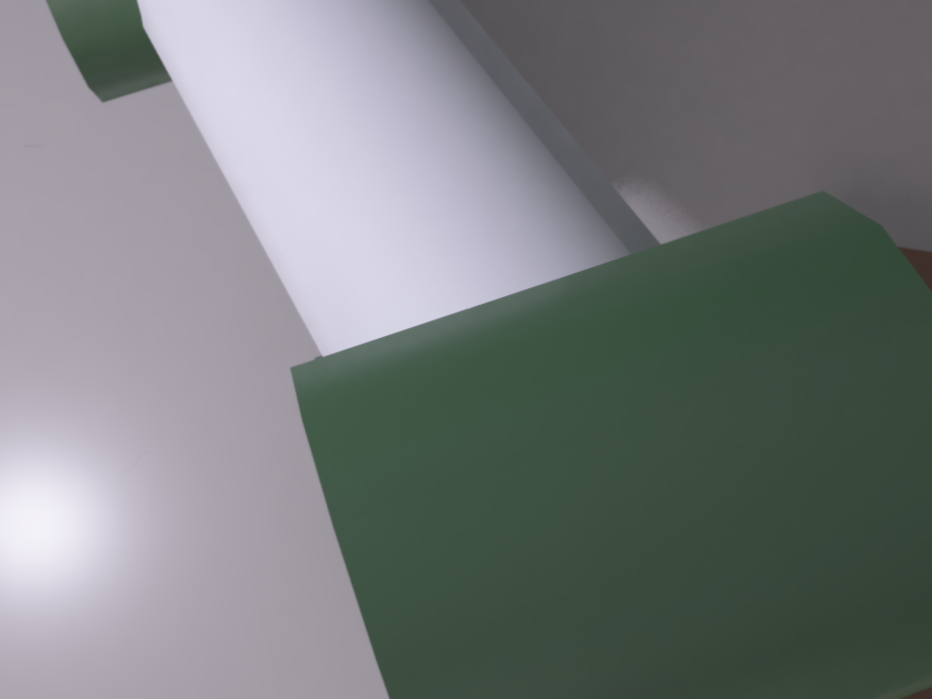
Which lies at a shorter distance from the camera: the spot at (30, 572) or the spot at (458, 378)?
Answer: spot at (458, 378)
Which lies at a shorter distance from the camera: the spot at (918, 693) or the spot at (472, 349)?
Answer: spot at (472, 349)
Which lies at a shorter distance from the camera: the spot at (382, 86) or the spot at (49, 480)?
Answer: spot at (382, 86)
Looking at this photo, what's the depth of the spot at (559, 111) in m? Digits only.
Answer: 0.501
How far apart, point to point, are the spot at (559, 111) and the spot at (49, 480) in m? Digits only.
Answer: 0.239
